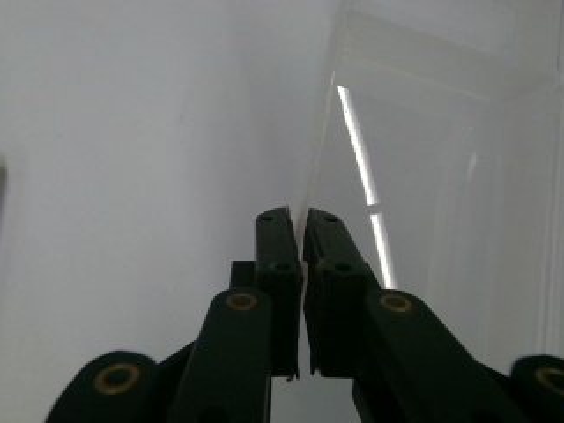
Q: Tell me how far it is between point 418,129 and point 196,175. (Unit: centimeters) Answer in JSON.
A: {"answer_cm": 8.7}
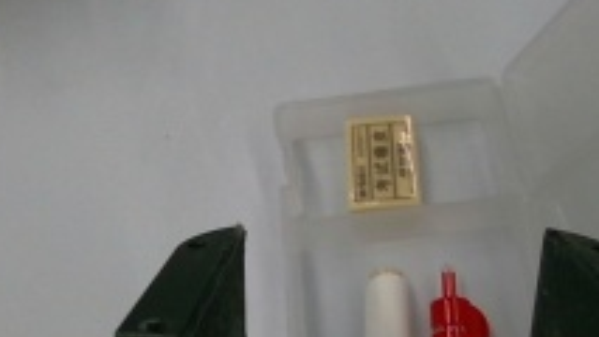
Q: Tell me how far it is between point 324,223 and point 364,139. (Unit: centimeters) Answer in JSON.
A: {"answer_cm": 3.0}
